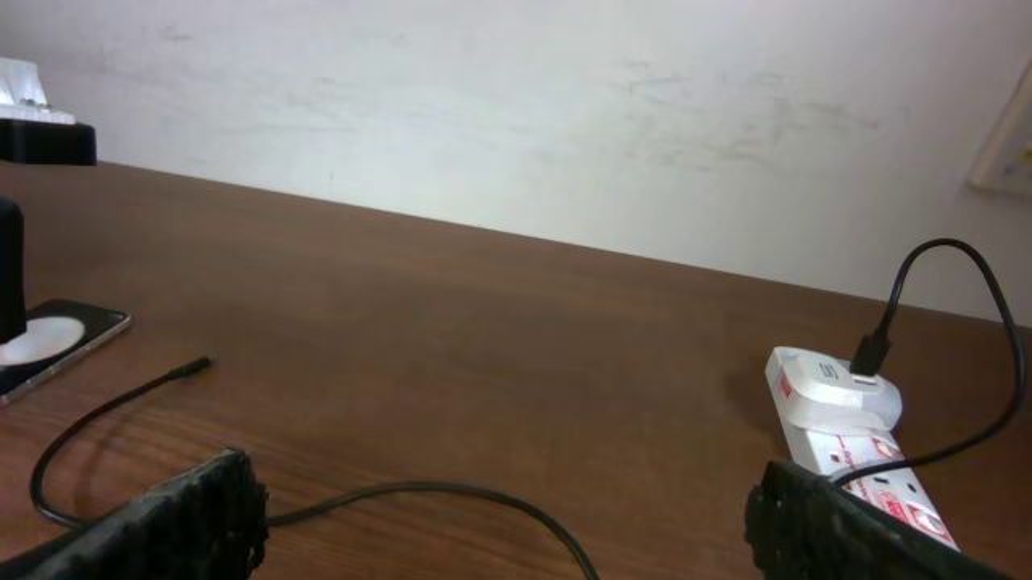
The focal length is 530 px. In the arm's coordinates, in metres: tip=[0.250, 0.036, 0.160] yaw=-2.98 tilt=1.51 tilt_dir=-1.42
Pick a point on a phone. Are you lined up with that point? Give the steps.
Phone: at (105, 323)
Going straight down, the gripper lands: below the image
Offset right in the image ≈ -0.293 m
Offset up in the image ≈ 0.265 m
Image right, in the arm's axes = (cos(yaw), sin(yaw)) = (cos(-2.98), sin(-2.98)) = (-0.987, -0.161)
Image up, in the arm's axes = (-sin(yaw), cos(yaw)) = (0.161, -0.987)
Move = offset right × image right + offset up × image up = -0.293 × (-0.987, -0.161) + 0.265 × (0.161, -0.987) = (0.332, -0.214) m
Goal = tip + move = (0.250, 0.036) + (0.332, -0.214) = (0.582, -0.178) m
Distance to move = √(0.332² + (-0.214)²) = 0.395 m
Lined up (within 0.02 m)? 0.395 ≥ 0.02, so no
